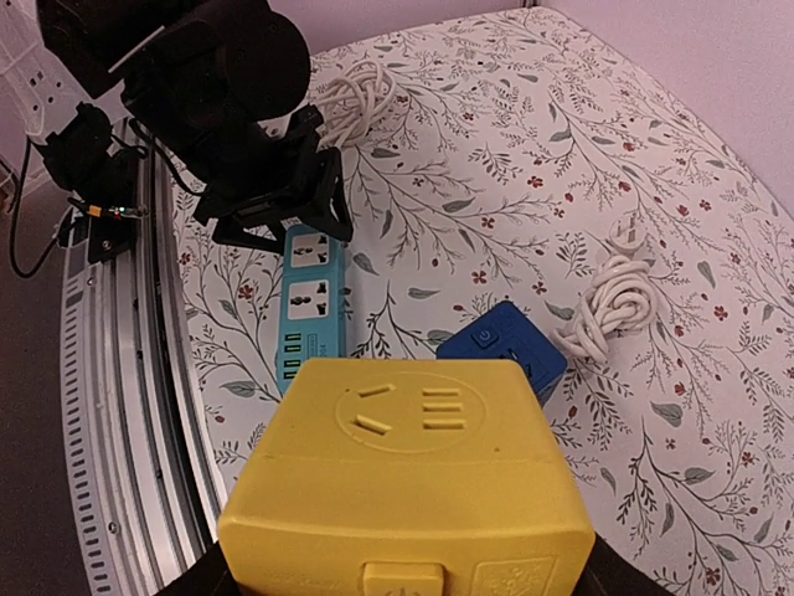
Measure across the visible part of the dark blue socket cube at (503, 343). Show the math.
Actual size ≈ 6.4 cm
Edge pixels: (466, 326), (563, 371)
Size in the image = √((563 - 466)² + (371 - 326)²) = 107 px
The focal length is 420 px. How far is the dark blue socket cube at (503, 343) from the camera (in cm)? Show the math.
Depth = focal length · actual size / size in the image = 420 · 6.4 / 107 = 25.1 cm
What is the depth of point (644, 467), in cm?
27.8
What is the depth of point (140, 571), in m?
0.258
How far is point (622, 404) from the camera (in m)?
0.305
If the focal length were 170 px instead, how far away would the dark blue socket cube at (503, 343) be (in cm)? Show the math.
Depth = focal length · actual size / size in the image = 170 · 6.4 / 107 = 10.2 cm
